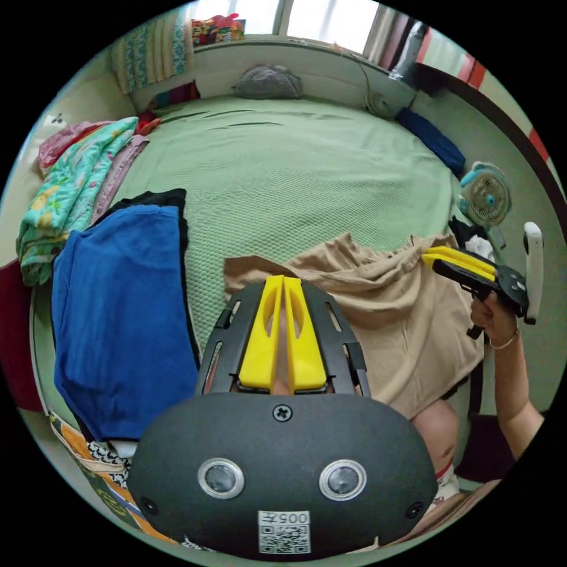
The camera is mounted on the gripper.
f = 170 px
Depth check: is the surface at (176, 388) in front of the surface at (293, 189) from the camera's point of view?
Yep
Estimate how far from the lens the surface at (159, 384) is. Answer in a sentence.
Its depth is about 13.4 cm.
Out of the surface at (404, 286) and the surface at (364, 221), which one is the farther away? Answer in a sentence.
It would be the surface at (364, 221).
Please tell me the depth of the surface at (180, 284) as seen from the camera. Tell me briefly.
16.6 cm, roughly.
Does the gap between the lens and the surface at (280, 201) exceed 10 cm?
Yep
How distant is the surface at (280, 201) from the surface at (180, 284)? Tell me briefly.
roughly 22.3 cm
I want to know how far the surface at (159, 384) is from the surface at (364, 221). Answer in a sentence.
It's about 41.8 cm.
